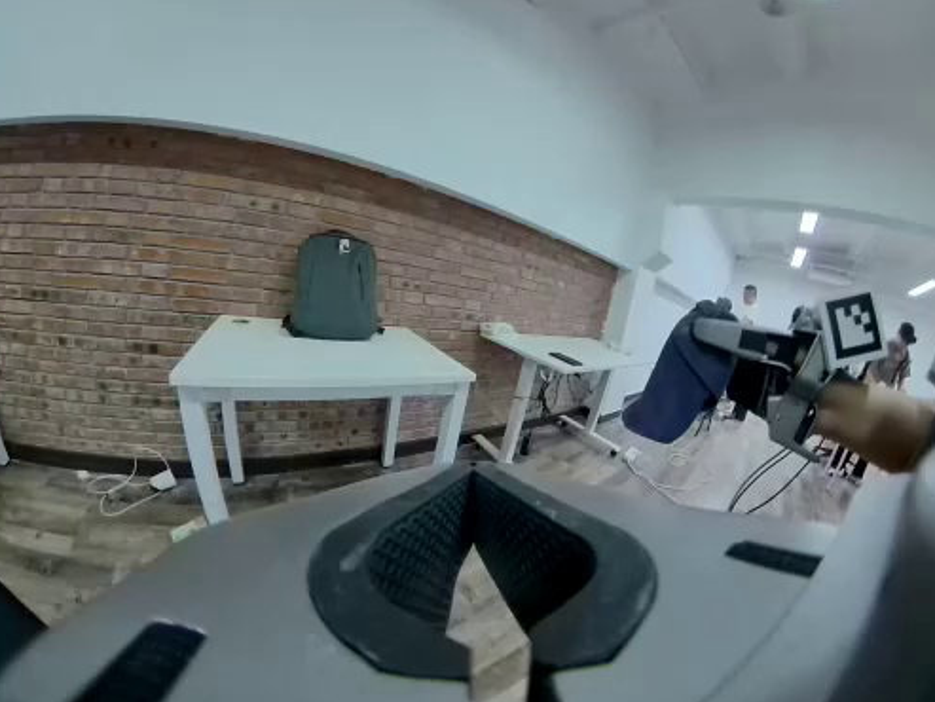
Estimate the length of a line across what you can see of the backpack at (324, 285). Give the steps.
Real size ≈ 28.2 cm
Edges: (294, 285), (376, 285)
Size in pixels = 376 - 294 = 82 px
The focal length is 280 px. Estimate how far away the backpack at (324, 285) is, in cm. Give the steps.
Depth = focal length · real size / size in pixels = 280 · 28.2 / 82 = 96.3 cm
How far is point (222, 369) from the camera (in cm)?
53.3
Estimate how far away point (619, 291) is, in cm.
228.3
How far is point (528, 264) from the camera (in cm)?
169.6
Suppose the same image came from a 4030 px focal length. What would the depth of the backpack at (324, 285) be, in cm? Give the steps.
Depth = focal length · real size / size in pixels = 4030 · 28.2 / 82 = 1385.9 cm
